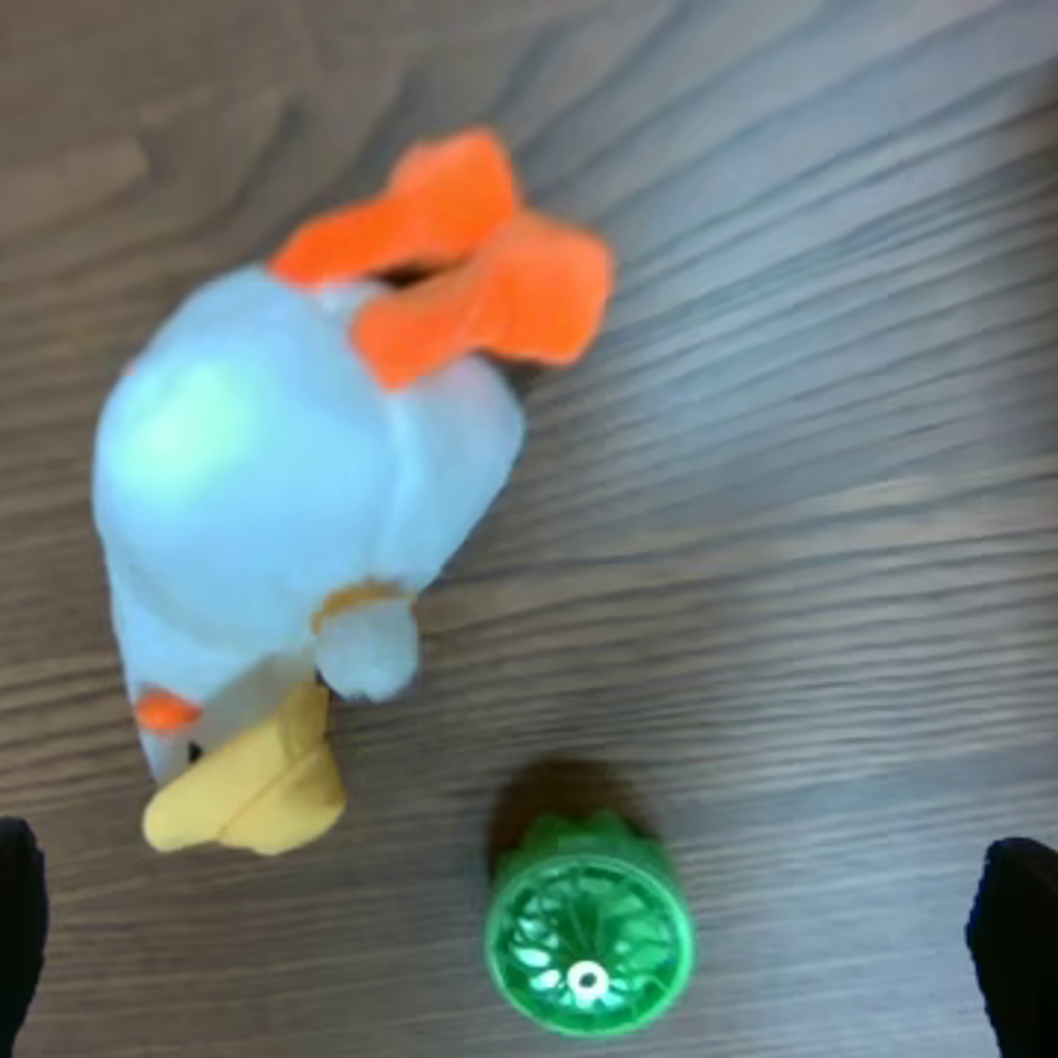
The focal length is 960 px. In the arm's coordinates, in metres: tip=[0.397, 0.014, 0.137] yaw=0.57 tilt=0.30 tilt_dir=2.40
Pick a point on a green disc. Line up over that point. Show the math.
Green disc: pixel (586, 924)
Spot straight below the gripper: (557, 573)
Error right in the image ~ 0.009 m
Error up in the image ~ -0.080 m
Image right, in the arm's axes = (cos(yaw), sin(yaw)) = (cos(0.57), sin(0.57)) = (0.842, 0.540)
Image up, in the arm's axes = (-sin(yaw), cos(yaw)) = (-0.540, 0.842)
Move = error right * image right + error up * image up = 0.009 * (0.842, 0.540) + (-0.080) * (-0.540, 0.842) = (0.051, -0.062) m
Goal = tip + move = (0.397, 0.014) + (0.051, -0.062) = (0.448, -0.048) m
Length of the move = sqrt(0.051**2 + (-0.062)**2) = 0.080 m
Lined up to begin with (within 0.02 m)? 0.080 >= 0.02, so no
